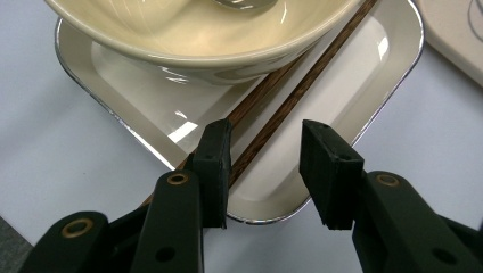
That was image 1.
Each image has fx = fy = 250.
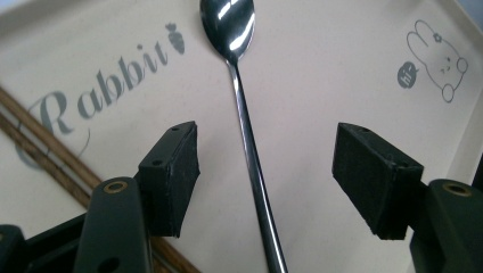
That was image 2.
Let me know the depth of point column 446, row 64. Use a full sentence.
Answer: The depth of point column 446, row 64 is 0.235 m.
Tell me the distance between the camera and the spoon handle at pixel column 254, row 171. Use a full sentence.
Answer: The camera is separated from the spoon handle at pixel column 254, row 171 by 0.142 m.
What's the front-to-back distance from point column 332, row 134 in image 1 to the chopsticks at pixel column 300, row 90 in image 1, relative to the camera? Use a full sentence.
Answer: The front-to-back separation from point column 332, row 134 in image 1 back to the chopsticks at pixel column 300, row 90 in image 1 is 0.049 m.
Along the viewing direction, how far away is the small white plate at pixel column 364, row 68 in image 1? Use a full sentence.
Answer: The small white plate at pixel column 364, row 68 in image 1 appears at a camera distance of 0.144 m.
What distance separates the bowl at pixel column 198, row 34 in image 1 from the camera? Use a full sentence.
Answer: The bowl at pixel column 198, row 34 in image 1 sits 0.131 m from the camera.
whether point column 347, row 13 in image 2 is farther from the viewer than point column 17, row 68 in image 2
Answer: yep
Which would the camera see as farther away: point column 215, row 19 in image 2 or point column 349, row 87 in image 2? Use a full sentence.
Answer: Of point column 215, row 19 in image 2 and point column 349, row 87 in image 2, the one sitting further away is point column 349, row 87 in image 2.
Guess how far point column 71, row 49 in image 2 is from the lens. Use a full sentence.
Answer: Point column 71, row 49 in image 2 has a depth from the camera of 0.123 m.
